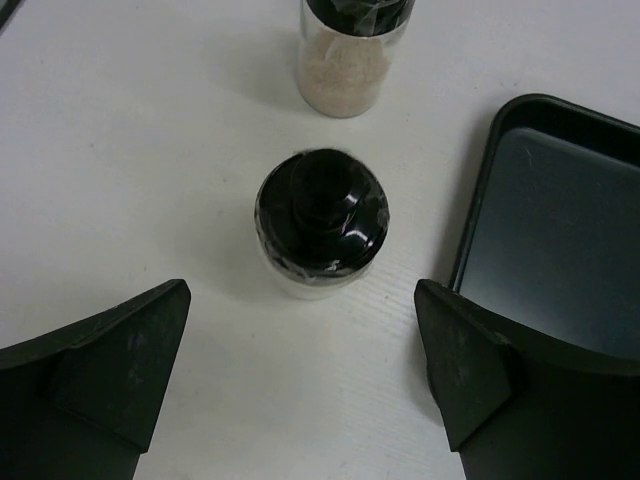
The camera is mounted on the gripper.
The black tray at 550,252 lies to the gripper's right.
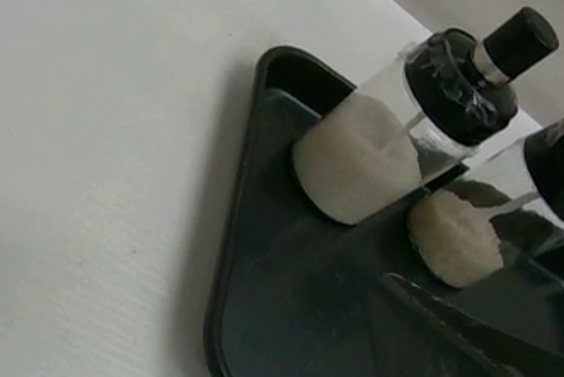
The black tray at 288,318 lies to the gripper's right.
